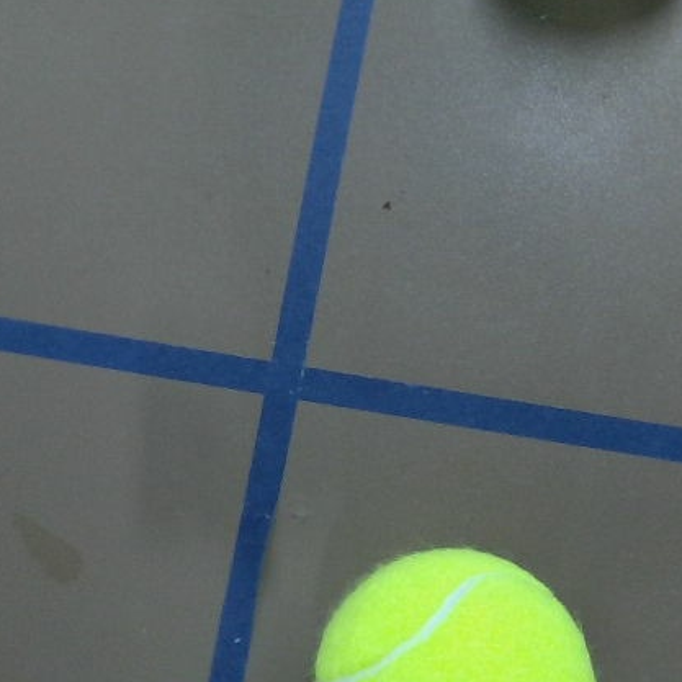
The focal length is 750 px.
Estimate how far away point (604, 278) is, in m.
0.225
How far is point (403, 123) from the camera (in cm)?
23.1
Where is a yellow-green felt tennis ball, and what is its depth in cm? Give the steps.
Position in the image: (452, 659)
Endpoints: (318, 655), (587, 655)
Span in pixels = 587 - 318 = 269 px
Actual span ≈ 6.2 cm
Depth = focal length · actual span / span in pixels = 750 · 6.2 / 269 = 17.3 cm
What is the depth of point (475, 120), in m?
0.231
